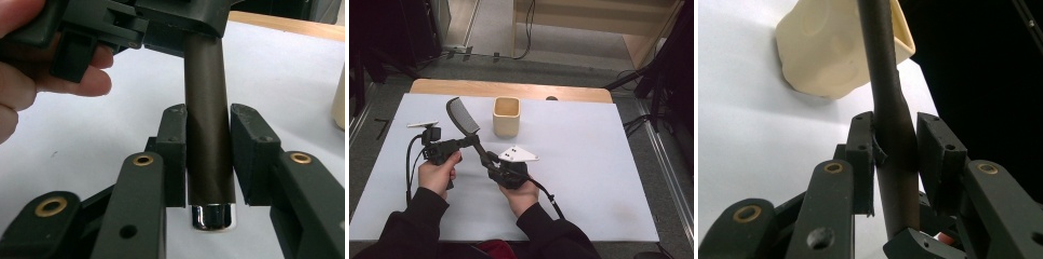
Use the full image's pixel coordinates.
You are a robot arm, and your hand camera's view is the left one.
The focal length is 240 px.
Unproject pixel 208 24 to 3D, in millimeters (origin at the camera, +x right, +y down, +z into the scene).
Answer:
(15, -43, 94)

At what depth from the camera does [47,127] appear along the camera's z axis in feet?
0.936

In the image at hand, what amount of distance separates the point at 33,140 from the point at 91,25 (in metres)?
0.191

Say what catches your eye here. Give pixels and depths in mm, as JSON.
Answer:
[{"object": "brown handle", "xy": [208, 124], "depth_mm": 96}]

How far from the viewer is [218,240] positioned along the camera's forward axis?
154 mm

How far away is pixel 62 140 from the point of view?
26.3 centimetres

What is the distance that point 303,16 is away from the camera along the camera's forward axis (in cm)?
116.9

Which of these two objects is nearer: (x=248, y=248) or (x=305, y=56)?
(x=248, y=248)

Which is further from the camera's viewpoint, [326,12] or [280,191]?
[326,12]

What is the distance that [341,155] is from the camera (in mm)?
179

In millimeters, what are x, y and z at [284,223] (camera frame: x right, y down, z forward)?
(33, 28, 67)

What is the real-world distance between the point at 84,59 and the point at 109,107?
163 mm

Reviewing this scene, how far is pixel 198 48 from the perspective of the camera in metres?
0.107

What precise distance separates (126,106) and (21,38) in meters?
0.186

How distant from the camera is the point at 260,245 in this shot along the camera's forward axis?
0.478 ft

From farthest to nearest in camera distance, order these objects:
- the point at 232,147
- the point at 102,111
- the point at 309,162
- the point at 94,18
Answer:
the point at 102,111, the point at 94,18, the point at 232,147, the point at 309,162

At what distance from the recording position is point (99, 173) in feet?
0.719

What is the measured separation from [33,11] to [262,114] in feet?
0.660
